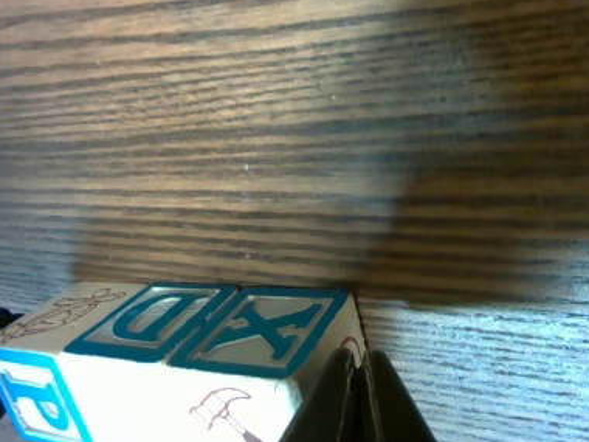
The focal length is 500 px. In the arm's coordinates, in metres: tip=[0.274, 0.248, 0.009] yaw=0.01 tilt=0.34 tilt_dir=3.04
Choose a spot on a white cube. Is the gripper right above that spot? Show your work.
White cube: at (151, 374)
Where the gripper would land: (383, 320)
Offset right in the picture ≈ -0.038 m
Offset up in the picture ≈ -0.002 m
Picture right, in the arm's axes = (cos(yaw), sin(yaw)) = (cos(0.01), sin(0.01)) = (1.000, 0.010)
Picture up, in the arm's axes = (-sin(yaw), cos(yaw)) = (-0.010, 1.000)
Move = offset right * picture right + offset up * picture up = -0.038 * (1.000, 0.010) + (-0.002) * (-0.010, 1.000) = (-0.038, -0.002) m
Goal = tip + move = (0.274, 0.248) + (-0.038, -0.002) = (0.236, 0.246) m
Distance to move = sqrt((-0.038)^2 + (-0.002)^2) = 0.038 m
Lined up (within 0.02 m)? 0.038 >= 0.02, so no
